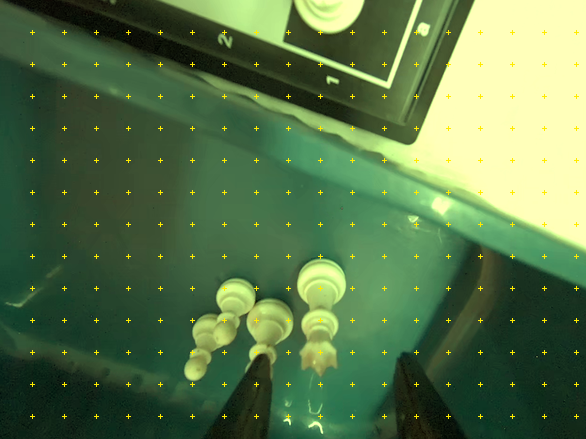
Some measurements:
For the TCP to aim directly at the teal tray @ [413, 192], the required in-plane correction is one centimetre right and seven centimetres up.
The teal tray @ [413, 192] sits five centimetres from the camera.
